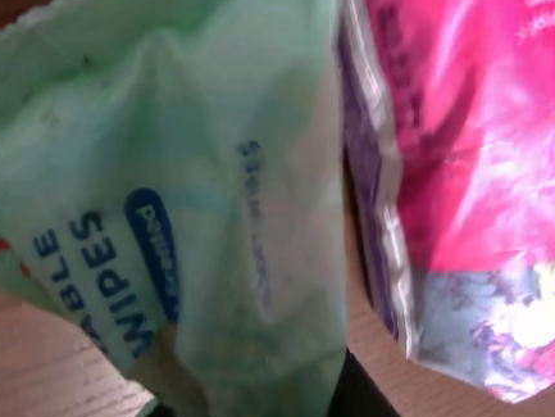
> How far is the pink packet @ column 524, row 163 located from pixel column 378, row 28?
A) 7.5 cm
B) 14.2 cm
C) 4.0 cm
C) 4.0 cm
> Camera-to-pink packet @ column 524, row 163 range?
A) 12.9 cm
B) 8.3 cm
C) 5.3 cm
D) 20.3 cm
B) 8.3 cm
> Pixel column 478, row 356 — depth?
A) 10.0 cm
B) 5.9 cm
A) 10.0 cm
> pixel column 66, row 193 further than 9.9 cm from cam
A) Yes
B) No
B) No
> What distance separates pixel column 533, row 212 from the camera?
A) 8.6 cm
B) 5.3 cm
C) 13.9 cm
A) 8.6 cm
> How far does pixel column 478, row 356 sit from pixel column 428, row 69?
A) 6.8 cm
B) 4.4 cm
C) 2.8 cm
A) 6.8 cm
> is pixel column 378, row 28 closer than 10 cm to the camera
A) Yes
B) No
A) Yes
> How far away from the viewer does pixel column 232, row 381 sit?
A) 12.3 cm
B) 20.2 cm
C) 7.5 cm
C) 7.5 cm
